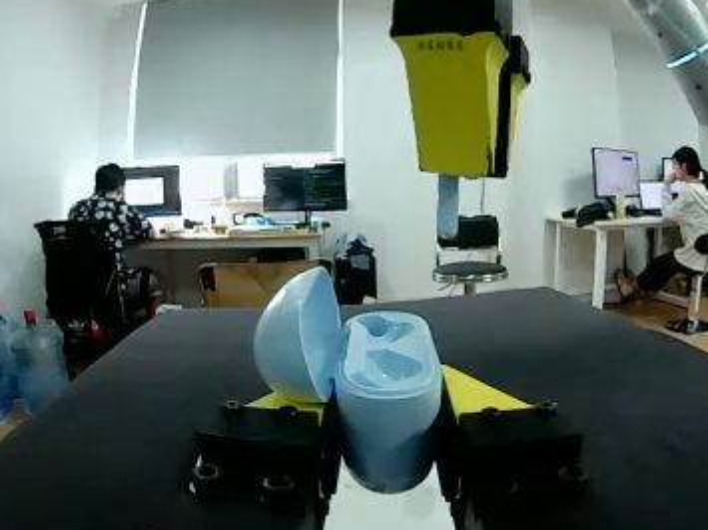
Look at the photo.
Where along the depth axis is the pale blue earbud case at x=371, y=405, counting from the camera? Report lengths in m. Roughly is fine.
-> 0.1 m
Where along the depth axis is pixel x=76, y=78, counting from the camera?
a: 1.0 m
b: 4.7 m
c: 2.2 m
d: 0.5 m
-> c
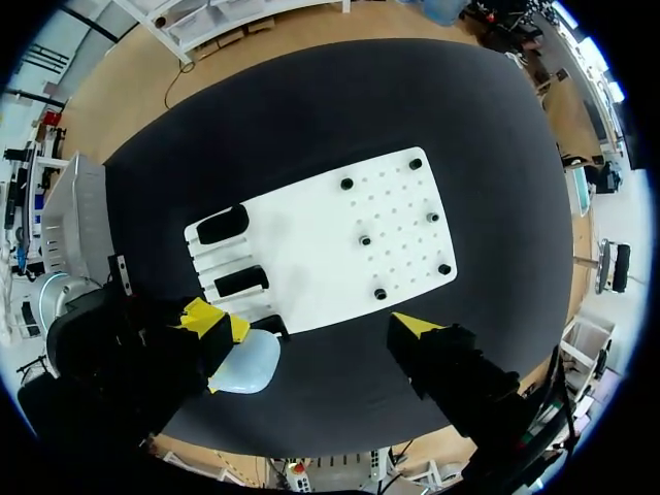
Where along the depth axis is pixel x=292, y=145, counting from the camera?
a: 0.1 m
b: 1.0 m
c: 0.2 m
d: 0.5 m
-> c
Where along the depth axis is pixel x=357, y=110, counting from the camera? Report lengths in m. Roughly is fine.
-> 0.2 m
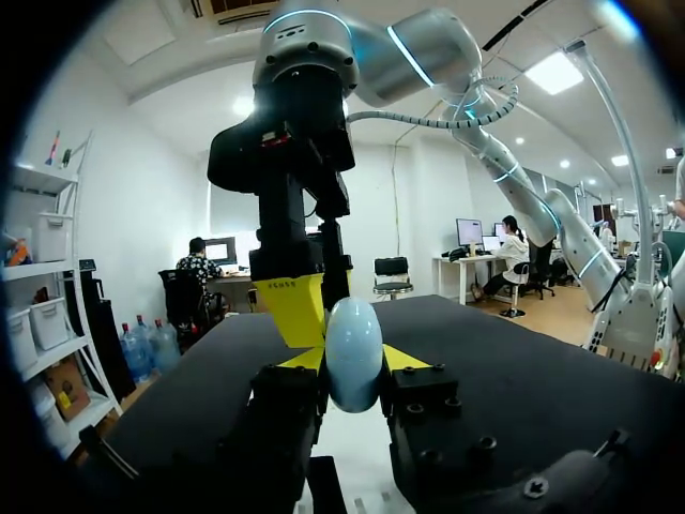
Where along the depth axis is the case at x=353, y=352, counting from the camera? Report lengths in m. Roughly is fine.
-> 0.1 m
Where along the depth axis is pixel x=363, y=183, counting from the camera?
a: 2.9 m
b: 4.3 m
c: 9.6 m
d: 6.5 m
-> a
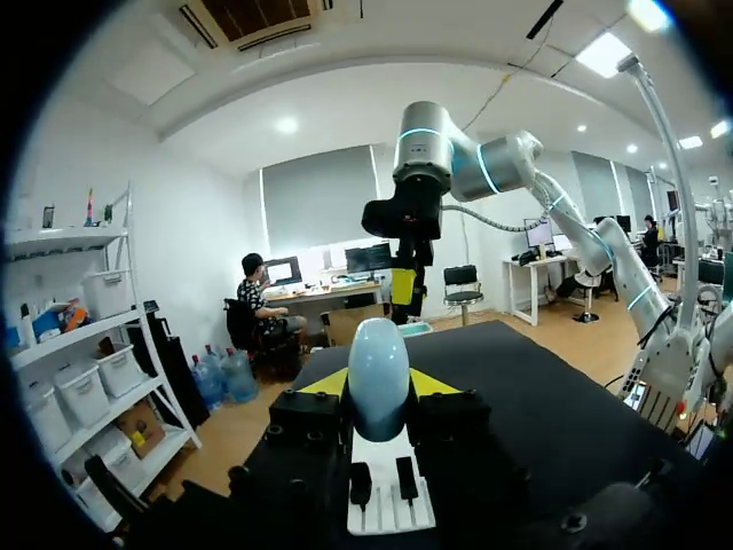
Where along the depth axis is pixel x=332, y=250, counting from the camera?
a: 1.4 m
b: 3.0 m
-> b
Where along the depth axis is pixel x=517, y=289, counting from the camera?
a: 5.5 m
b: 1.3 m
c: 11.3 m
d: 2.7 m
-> d
